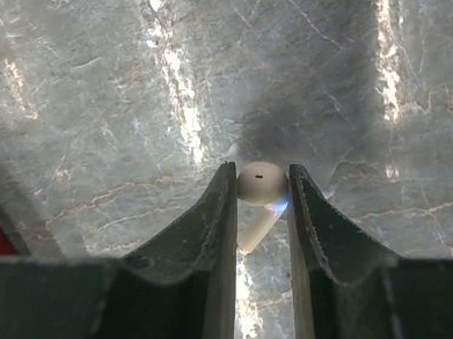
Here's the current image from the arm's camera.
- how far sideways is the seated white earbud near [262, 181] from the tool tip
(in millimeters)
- Roughly 1 mm left.
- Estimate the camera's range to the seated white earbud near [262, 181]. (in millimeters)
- The depth is 148 mm.
